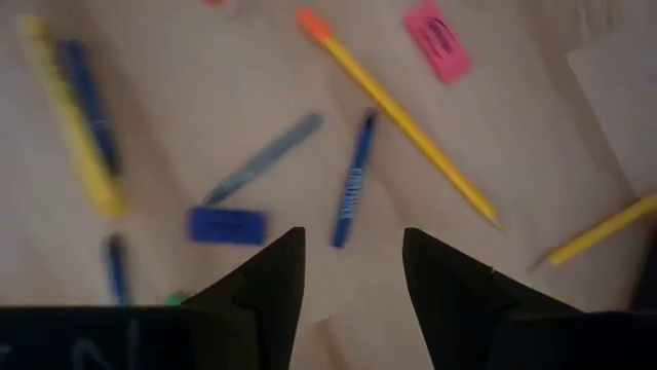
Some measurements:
<question>Which item is farther from the fingertips of the robot's gripper, the blue crayon seen at x=352, y=193 or the blue eraser?</question>
<answer>The blue eraser</answer>
<question>In camera-relative terms, what left/right, up/down and forward/back movement carries the yellow pencil seen at x=395, y=113 to the position of the grey-blue crayon seen at x=261, y=160? Use cm.</question>
<answer>Left 8 cm, down 3 cm and forward 0 cm</answer>
